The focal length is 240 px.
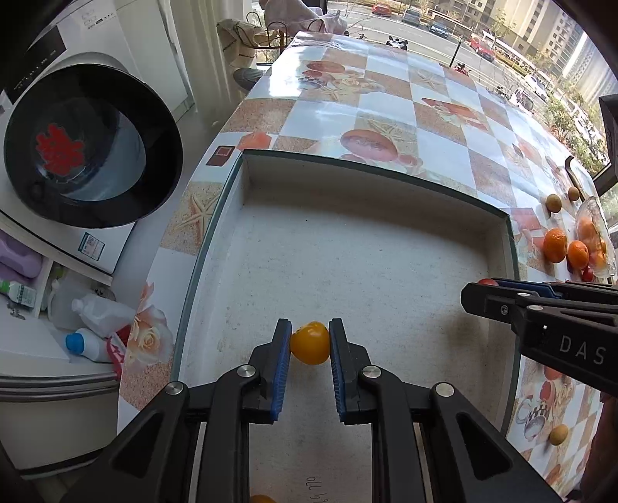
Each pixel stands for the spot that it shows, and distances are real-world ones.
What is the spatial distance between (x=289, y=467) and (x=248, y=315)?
0.349 feet

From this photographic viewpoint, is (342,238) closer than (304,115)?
Yes

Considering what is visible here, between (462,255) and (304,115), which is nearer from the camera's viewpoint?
(462,255)

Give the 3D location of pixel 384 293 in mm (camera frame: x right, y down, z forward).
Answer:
(48, 19, 151)

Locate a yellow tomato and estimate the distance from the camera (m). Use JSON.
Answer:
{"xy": [310, 342], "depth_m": 0.109}

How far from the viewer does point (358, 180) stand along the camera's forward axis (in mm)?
157

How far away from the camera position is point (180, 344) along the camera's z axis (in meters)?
0.108

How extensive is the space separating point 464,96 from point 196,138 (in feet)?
3.585

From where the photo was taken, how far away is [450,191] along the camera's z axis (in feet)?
0.479

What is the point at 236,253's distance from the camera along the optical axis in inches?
6.21

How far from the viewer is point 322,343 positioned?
4.32 inches

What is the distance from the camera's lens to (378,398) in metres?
0.063

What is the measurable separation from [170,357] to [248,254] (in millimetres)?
92

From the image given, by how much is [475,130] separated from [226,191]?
31.4cm

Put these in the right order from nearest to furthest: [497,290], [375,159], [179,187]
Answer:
[497,290]
[375,159]
[179,187]

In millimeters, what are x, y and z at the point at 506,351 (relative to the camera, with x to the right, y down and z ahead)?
(144, 64, 123)

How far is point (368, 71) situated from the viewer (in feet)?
0.825

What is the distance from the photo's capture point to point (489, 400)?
12.2cm
